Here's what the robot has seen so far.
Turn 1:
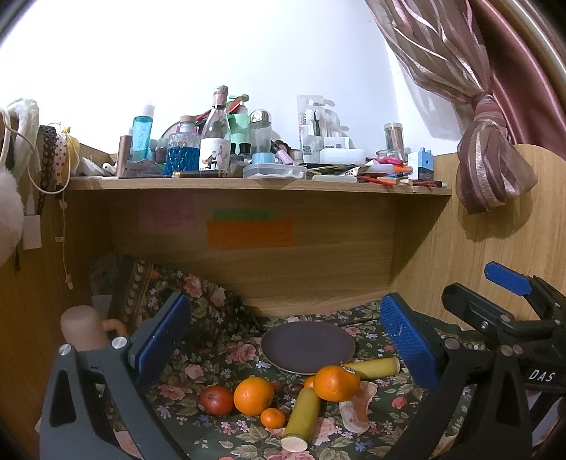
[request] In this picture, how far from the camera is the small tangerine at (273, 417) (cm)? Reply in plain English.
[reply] Depth: 22.4 centimetres.
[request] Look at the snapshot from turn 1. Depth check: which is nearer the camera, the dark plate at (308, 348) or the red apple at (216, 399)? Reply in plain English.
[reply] The red apple is closer to the camera.
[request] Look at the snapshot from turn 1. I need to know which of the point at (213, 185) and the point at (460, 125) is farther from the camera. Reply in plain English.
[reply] The point at (460, 125) is the farther one.
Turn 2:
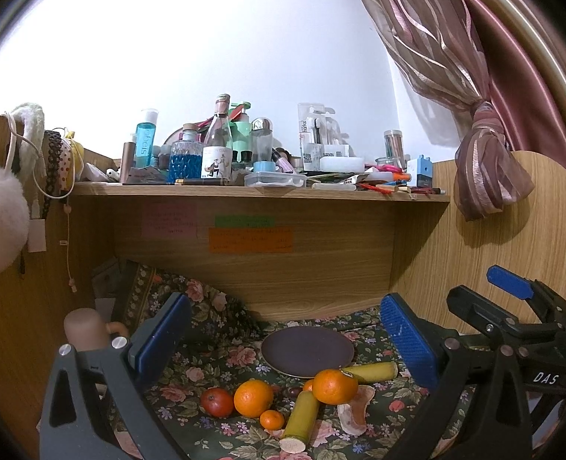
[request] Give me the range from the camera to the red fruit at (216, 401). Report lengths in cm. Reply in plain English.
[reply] It's about 24.1 centimetres away.
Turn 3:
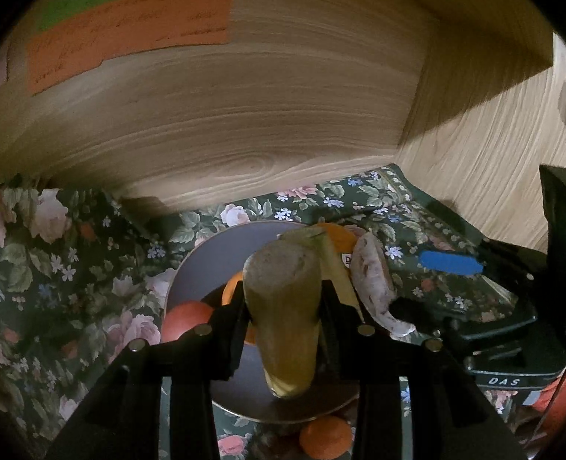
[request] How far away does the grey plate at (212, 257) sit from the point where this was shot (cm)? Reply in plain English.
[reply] I'd say 21.0 centimetres.
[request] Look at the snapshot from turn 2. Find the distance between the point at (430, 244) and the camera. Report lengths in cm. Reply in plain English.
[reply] Close to 47.7 centimetres.
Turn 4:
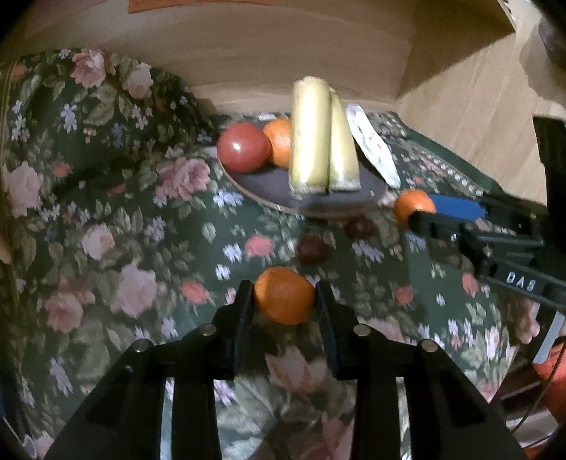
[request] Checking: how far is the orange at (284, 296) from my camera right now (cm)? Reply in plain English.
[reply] 10.7 centimetres.
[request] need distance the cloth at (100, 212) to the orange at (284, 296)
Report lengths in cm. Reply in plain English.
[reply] About 19.7 centimetres apart.
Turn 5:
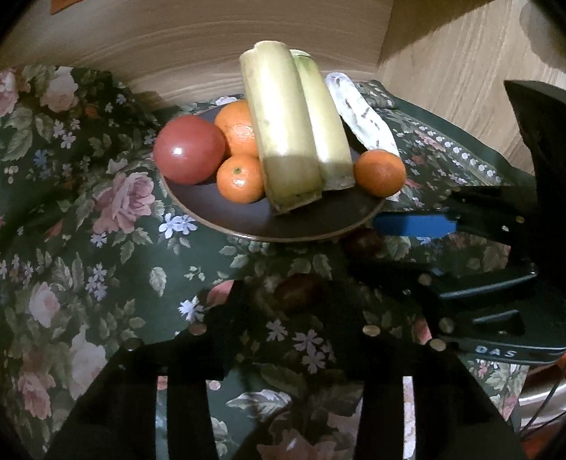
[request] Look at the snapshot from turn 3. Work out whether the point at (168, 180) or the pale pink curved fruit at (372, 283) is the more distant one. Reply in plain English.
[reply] The point at (168, 180) is the more distant one.
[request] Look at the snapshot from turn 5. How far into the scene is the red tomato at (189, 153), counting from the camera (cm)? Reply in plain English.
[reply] 12.4 centimetres or so.
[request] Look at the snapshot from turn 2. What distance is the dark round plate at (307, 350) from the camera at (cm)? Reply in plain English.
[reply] Estimated at 43.7 centimetres.
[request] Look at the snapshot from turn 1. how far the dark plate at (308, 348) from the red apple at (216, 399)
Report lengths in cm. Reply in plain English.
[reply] Around 24.0 centimetres, point to point.
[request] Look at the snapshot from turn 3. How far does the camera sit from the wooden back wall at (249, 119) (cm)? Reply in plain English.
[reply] It's roughly 22.6 centimetres from the lens.
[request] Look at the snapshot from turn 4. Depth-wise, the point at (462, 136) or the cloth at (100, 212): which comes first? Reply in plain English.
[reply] The cloth at (100, 212), it seems.
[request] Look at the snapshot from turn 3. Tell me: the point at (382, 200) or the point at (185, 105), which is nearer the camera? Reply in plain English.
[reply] That's the point at (185, 105).
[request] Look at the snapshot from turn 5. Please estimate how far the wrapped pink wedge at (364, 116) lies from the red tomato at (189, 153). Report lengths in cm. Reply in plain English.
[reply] That's roughly 12.2 centimetres.
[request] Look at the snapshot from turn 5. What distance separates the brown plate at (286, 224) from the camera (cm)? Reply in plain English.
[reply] About 14.0 centimetres from the camera.
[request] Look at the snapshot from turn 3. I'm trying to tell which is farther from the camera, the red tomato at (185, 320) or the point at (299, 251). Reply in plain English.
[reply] It's the red tomato at (185, 320).
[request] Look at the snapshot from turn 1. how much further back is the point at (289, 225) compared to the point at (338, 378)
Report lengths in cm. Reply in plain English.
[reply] Roughly 30.8 centimetres.
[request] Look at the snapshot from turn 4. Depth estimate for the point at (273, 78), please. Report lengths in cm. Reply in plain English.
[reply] I'd estimate 30.6 centimetres.
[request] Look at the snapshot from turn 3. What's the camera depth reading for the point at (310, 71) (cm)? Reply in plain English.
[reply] That's 21.1 centimetres.
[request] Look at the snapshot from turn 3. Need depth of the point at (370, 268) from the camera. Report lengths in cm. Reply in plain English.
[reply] The camera is 14.9 centimetres from the point at (370, 268).
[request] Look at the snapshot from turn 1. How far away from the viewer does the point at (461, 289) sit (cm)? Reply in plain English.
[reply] Estimated at 10.2 centimetres.
